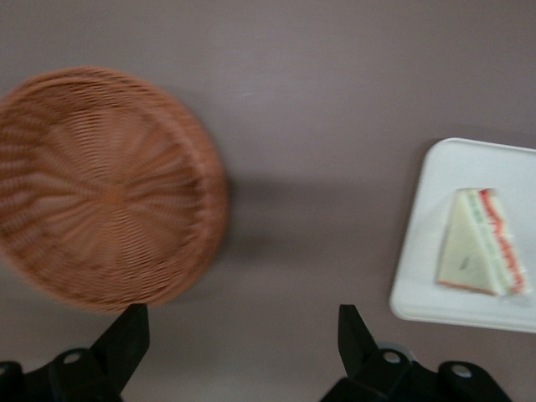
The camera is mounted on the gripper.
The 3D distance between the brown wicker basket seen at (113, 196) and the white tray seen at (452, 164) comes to 45.0 cm.
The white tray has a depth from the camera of 43.4 cm.
